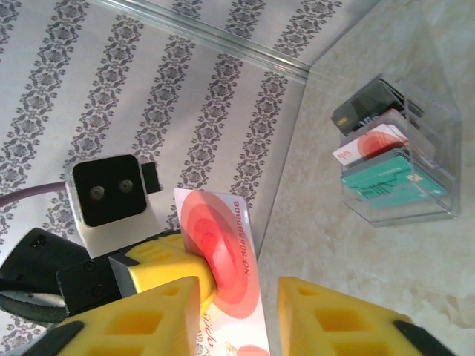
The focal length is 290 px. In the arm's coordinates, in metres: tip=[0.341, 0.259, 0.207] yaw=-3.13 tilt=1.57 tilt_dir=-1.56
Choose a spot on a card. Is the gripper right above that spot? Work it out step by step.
Card: at (223, 252)
Spot straight below the gripper: right of the image
Gap right in the image ≈ -0.004 m
Gap up in the image ≈ 0.022 m
Image right, in the arm's axes = (cos(yaw), sin(yaw)) = (cos(-3.13), sin(-3.13)) = (-1.000, -0.012)
Image up, in the arm's axes = (-sin(yaw), cos(yaw)) = (0.012, -1.000)
Move = gap right × image right + gap up × image up = -0.004 × (-1.000, -0.012) + 0.022 × (0.012, -1.000) = (0.004, -0.022) m
Target = tip + move = (0.341, 0.259) + (0.004, -0.022) = (0.345, 0.237) m
Distance to move = √(0.004² + (-0.022)²) = 0.022 m
Lined up (within 0.02 m)? 0.022 ≥ 0.02, so no
